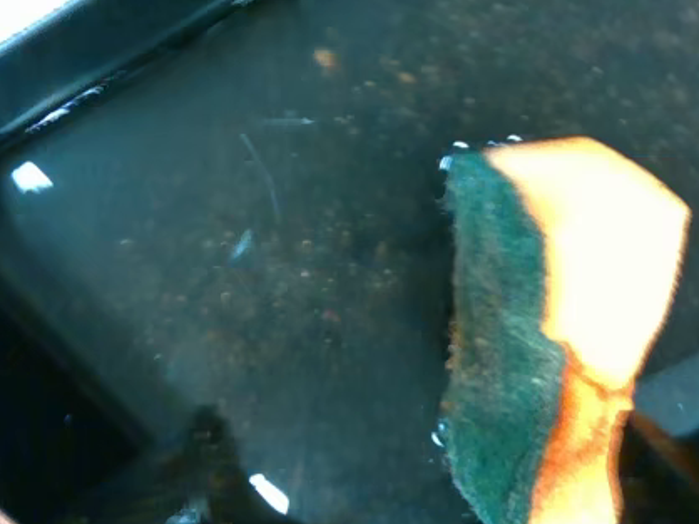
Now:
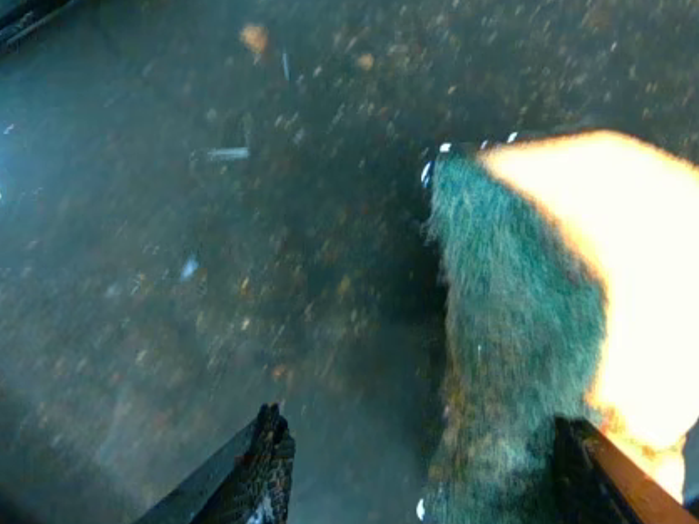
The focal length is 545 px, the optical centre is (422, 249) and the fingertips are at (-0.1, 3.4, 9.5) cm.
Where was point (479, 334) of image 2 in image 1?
[474, 283]
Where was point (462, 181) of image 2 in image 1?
[468, 169]
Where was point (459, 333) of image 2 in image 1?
[461, 284]
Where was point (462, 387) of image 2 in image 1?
[460, 326]
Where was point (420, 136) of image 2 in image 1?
[444, 135]
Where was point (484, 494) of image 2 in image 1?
[472, 414]
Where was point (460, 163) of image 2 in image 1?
[468, 156]
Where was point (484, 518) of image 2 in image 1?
[471, 433]
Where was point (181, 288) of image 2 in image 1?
[258, 244]
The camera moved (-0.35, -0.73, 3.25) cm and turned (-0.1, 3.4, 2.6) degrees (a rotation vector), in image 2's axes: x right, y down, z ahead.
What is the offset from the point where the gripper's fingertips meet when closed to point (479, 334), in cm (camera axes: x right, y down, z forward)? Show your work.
In image 1: (474, 283)
Lens distortion: small
With the camera's turn undone = (474, 283) rotated by (0.1, -3.4, -2.6) degrees = (443, 280)
Parallax in y = 280 - 334 = -54 px
Pixels from centre = 280 - 249 = 31 px
Depth = (focal length * move down - pixels from centre * move ahead) / parallax = (545 * (-0.73) - 31 * 3.25) / (-54) = (-397.85 - 100.75) / (-54) = -498.6 / (-54) = 9.2 cm
Right of the camera = (x - centre x) * depth / focal length = (479 - 422) * 9.2 / 545 = 1.0 cm
Down from the camera = (y - centre y) * depth / focal length = (334 - 249) * 9.2 / 545 = 1.4 cm
From the fingertips = (right, down, depth) - fingertips = (1.0, 1.4, 9.2) - (-0.1, 3.4, 9.5) = (1.1, -2.0, -0.3) cm
Between the fingers? no
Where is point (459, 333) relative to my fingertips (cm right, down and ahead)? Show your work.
In image 1: (461, 284)
Lens distortion: small
With the camera's turn undone = (461, 284) rotated by (0.1, -3.4, -2.6) degrees = (430, 282)
Parallax in y = 282 - 333 = -51 px
Pixels from centre = 282 - 249 = 33 px
Depth = (focal length * move down - pixels from centre * move ahead) / parallax = (545 * (-0.73) - 33 * 3.25) / (-51) = (-397.85 - 107.25) / (-51) = -505.1 / (-51) = 9.9 cm
Right of the camera = (x - centre x) * depth / focal length = (459 - 422) * 9.9 / 545 = 0.7 cm
Down from the camera = (y - centre y) * depth / focal length = (333 - 249) * 9.9 / 545 = 1.5 cm
From the fingertips = (right, down, depth) - fingertips = (0.7, 1.5, 9.9) - (-0.1, 3.4, 9.5) = (0.8, -1.9, 0.4) cm
Between the fingers? maybe
